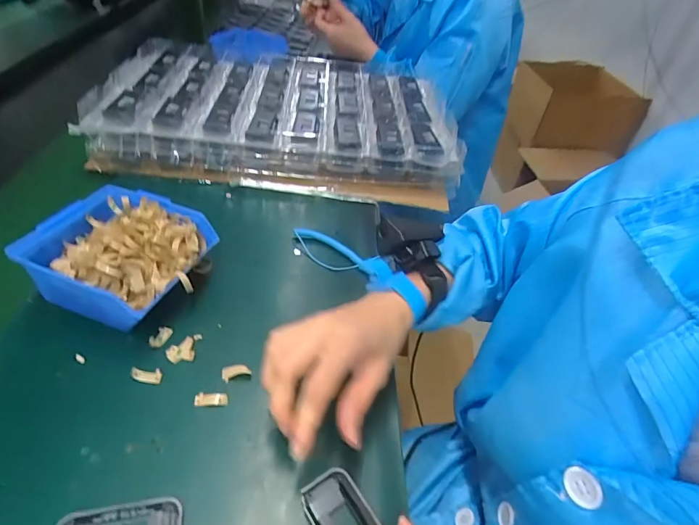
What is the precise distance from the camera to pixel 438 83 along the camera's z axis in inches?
30.54

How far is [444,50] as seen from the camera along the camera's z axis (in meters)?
0.765

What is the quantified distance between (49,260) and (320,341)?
0.908ft

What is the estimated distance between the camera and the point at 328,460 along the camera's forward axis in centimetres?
32.7

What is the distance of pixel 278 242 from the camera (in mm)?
505

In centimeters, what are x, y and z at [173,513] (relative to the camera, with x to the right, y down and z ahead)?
(-11.8, 16.9, 27.3)

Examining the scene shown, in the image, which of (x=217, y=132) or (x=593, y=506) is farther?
(x=217, y=132)

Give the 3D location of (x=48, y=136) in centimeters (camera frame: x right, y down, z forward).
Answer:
(-88.6, -37.1, 120.0)

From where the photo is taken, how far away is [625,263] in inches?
9.29

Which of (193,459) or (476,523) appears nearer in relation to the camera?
(193,459)

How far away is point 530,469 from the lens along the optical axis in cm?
25.0

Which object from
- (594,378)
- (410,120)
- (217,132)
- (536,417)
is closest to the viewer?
(594,378)

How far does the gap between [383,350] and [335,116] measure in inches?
16.14

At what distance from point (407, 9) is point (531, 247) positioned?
0.685m

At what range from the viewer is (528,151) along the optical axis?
1.674m

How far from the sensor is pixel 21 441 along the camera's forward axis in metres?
0.304

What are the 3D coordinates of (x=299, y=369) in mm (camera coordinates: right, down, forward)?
(-35, 75, 285)

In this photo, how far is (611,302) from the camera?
23.9cm

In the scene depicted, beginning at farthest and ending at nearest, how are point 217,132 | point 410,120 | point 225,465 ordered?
point 410,120
point 217,132
point 225,465

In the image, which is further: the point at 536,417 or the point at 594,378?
the point at 536,417

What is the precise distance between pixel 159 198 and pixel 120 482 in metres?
0.260

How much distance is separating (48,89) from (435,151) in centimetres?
113.9

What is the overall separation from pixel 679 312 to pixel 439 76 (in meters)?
0.688
